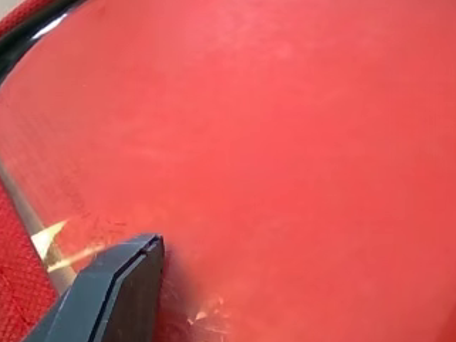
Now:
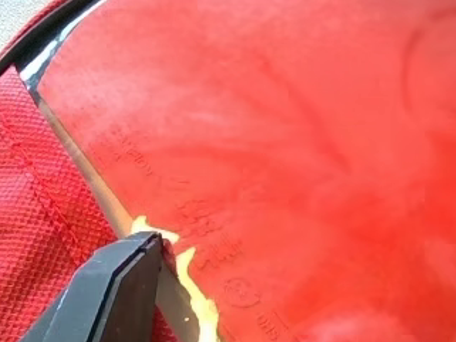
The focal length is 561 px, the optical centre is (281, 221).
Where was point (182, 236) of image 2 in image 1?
hidden
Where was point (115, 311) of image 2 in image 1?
on the gripper
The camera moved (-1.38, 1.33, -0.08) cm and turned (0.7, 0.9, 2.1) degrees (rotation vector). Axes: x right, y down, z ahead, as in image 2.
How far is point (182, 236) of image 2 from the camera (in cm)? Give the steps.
Same point in image 1: hidden, so can't triangulate
Estimated depth ≈ 11.4 cm
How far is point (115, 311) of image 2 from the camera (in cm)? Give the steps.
Same point in image 1: it moves with the camera, so can't triangulate
Estimated depth ≈ 8.7 cm
